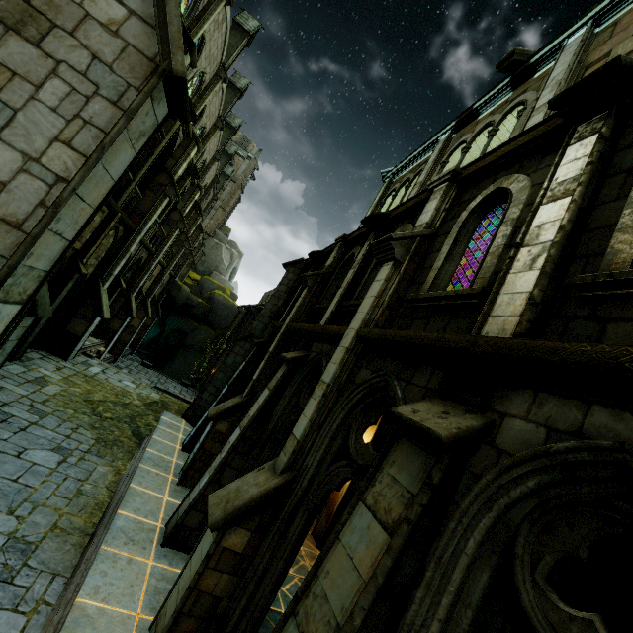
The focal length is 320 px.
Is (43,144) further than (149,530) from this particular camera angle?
No

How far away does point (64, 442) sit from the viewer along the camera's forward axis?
27.9 feet

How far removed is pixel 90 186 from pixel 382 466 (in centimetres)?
527

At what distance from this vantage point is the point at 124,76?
4.45 metres

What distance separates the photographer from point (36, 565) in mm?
5098

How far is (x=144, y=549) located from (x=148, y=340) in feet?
115

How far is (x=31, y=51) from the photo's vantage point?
411 centimetres

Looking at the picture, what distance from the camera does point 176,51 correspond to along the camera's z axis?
4.46 metres

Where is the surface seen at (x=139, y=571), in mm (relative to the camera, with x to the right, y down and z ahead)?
(-3142, 4533, 5633)

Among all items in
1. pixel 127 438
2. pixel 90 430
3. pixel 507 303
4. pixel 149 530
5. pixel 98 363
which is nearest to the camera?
pixel 507 303

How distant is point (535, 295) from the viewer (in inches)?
117

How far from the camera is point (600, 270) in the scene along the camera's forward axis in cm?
277

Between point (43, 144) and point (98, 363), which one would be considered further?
point (98, 363)

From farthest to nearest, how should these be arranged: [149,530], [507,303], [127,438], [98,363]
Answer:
[98,363]
[127,438]
[149,530]
[507,303]

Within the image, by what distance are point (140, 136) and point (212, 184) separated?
3798 cm

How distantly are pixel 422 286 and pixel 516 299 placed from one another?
204 centimetres

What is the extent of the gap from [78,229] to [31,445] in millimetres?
6201

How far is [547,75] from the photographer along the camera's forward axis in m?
7.81

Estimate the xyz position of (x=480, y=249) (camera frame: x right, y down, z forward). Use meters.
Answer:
(4.65, -1.90, 9.00)

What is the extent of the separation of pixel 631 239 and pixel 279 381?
6.12 meters

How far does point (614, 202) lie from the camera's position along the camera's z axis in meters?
3.05

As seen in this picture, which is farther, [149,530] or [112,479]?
[112,479]

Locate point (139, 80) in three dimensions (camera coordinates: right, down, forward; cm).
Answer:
(-252, -336, 451)
